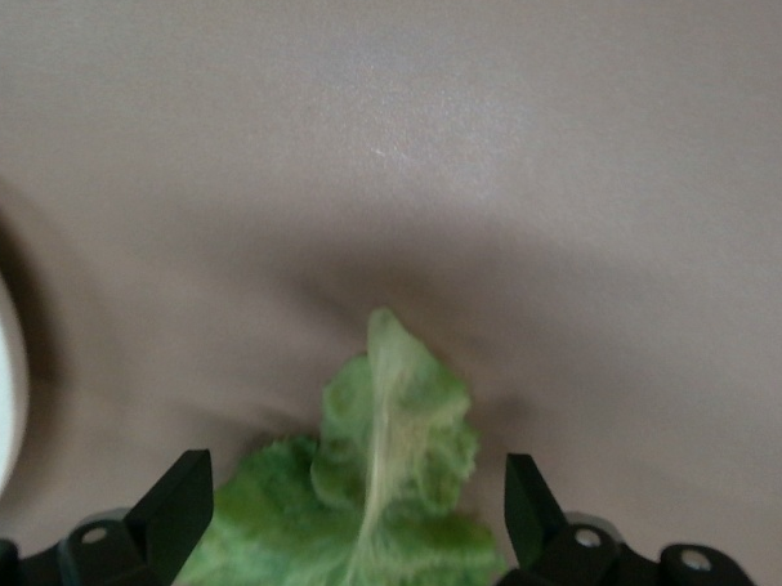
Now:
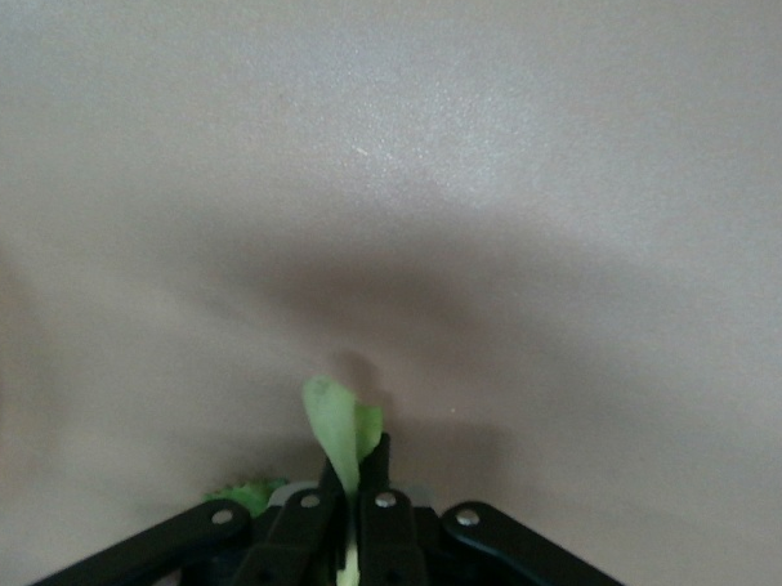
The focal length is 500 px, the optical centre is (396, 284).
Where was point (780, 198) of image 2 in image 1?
[744, 180]
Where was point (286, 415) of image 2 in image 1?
[321, 384]
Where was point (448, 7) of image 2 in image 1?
[450, 25]
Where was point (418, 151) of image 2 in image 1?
[428, 150]
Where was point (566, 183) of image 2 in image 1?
[557, 173]
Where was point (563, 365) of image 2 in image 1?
[561, 331]
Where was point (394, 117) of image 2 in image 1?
[407, 122]
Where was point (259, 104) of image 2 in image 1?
[290, 116]
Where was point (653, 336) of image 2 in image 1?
[639, 304]
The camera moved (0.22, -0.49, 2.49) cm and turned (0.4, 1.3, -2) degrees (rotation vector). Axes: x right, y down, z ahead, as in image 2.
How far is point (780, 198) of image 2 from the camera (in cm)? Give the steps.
Same point in image 1: (744, 180)
Lens distortion: small
Without the rotation = (744, 180) rotated by (-0.4, -1.3, 2) degrees = (730, 197)
Parallax in x = 730 − 780 = -50 px
Pixels from centre = 730 − 396 = 334 px
Depth = (focal length × move right − pixels from centre × move ahead) ÷ parallax = (500 × 0.22 − 334 × 2.49) ÷ (-50) = (110 − 831.66) ÷ (-50) = -721.66 ÷ (-50) = 14.4 cm
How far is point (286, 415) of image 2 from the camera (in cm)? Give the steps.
Same point in image 1: (321, 384)
Lens distortion: small
Without the rotation = (321, 384) rotated by (-0.4, -1.3, 2) degrees = (306, 385)
Parallax in y = 385 − 415 = -30 px
Pixels from centre = 385 − 284 = 101 px
Depth = (focal length × move down − pixels from centre × move ahead) ÷ parallax = (500 × (-0.49) − 101 × 2.49) ÷ (-30) = (-245 − 251.49) ÷ (-30) = -496.49 ÷ (-30) = 16.5 cm
